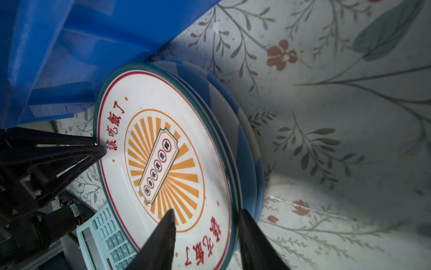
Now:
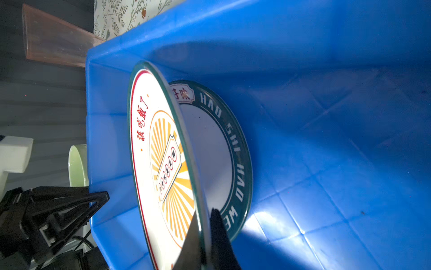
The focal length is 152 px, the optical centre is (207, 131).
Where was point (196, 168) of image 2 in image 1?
moved
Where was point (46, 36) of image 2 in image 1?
out of view
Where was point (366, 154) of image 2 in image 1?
out of view
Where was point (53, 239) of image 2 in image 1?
moved
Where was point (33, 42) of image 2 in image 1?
out of view
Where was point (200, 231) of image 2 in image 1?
moved
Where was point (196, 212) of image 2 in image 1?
moved
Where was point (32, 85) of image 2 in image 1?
out of view
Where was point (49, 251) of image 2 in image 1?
moved
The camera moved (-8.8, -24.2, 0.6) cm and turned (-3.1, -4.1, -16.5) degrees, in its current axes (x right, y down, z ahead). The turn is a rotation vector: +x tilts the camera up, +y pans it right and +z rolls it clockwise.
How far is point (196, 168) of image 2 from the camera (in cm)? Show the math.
In image 1: it moved, so can't triangulate
Depth ≈ 6.9 cm
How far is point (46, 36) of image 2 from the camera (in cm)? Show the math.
In image 1: out of view, so can't triangulate
Depth ≈ 26.5 cm
